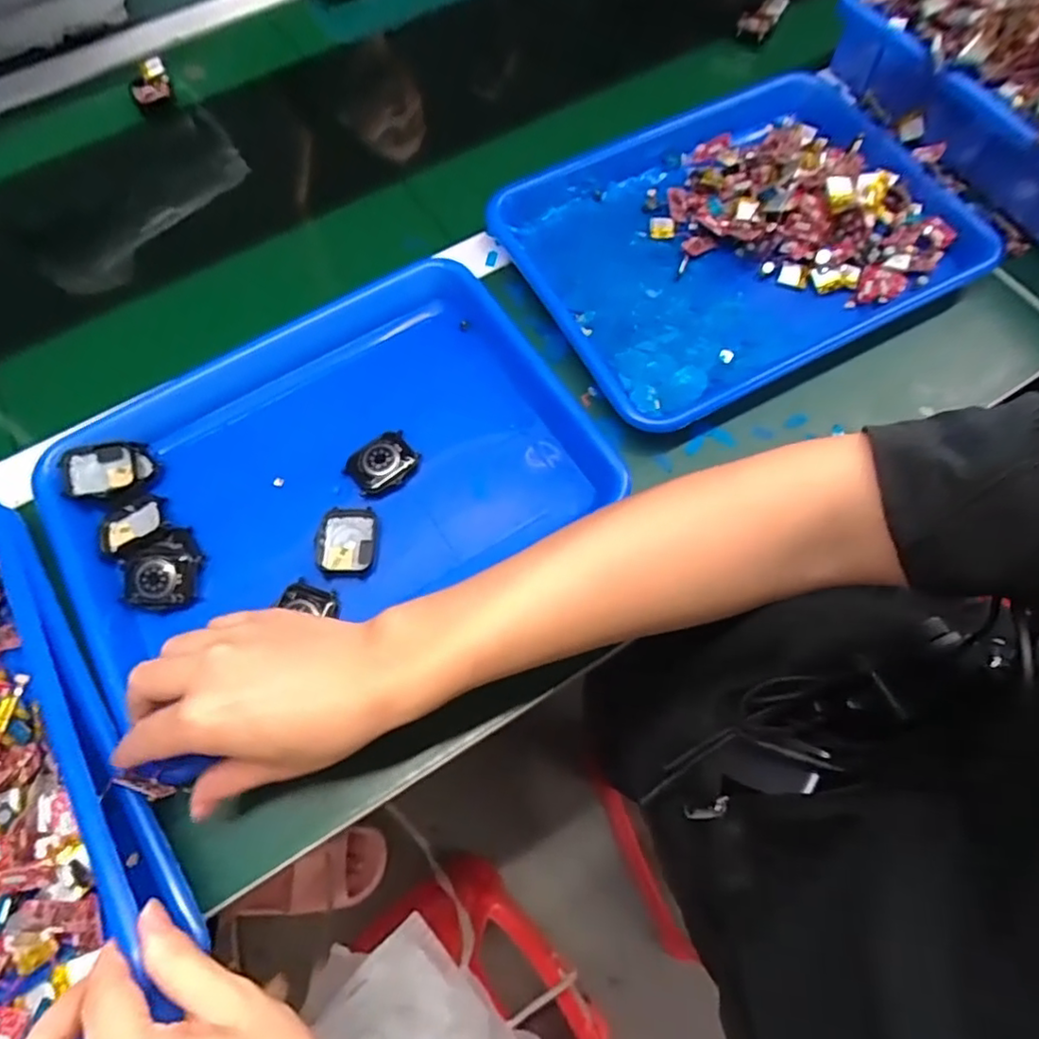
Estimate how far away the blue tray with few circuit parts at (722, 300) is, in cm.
50.1
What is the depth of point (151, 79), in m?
0.600
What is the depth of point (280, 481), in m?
0.406
